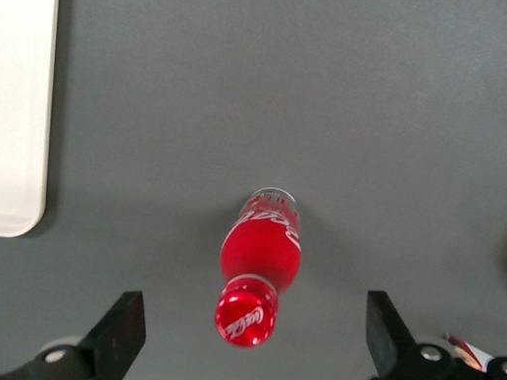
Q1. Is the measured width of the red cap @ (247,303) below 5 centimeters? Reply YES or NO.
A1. YES

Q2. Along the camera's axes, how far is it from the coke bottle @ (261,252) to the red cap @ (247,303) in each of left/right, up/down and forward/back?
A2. Left 0.4 centimeters, down 1.2 centimeters, back 4.9 centimeters

